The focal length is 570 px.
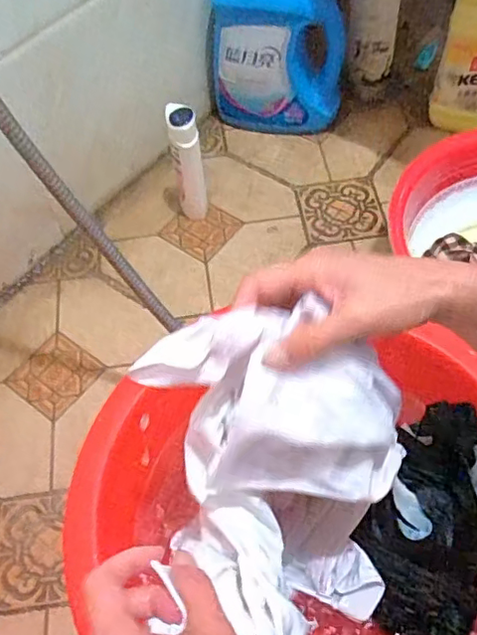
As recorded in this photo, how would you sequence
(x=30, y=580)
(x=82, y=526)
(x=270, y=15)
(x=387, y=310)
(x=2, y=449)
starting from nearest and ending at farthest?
1. (x=387, y=310)
2. (x=82, y=526)
3. (x=30, y=580)
4. (x=2, y=449)
5. (x=270, y=15)

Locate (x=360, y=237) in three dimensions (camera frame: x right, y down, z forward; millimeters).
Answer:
(178, -117, 830)

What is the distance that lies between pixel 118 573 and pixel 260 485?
5.07 inches

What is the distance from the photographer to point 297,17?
782mm

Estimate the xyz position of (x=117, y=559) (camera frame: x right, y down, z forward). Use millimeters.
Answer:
(-68, 136, 318)

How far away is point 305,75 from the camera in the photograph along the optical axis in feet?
2.79

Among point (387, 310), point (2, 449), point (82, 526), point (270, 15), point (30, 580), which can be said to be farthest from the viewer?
point (270, 15)

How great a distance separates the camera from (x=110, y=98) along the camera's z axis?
792 mm

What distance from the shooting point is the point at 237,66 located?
85.3 centimetres

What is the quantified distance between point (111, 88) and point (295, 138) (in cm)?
31.0

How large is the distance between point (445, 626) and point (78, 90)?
74.0 centimetres

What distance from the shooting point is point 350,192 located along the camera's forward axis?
0.88m

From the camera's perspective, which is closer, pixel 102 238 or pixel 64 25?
pixel 102 238

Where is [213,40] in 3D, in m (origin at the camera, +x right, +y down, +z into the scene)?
(-0.037, -0.406, 0.839)

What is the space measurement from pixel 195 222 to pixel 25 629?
1.828 feet

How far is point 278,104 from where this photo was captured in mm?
894

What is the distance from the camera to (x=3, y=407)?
70.1 centimetres

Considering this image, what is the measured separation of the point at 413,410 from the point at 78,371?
0.41 metres

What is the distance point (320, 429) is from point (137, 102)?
2.079 feet

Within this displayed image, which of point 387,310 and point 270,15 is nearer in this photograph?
point 387,310

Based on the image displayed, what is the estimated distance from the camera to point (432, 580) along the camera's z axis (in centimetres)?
50.1

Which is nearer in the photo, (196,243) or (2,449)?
(2,449)

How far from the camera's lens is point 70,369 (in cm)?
72.8
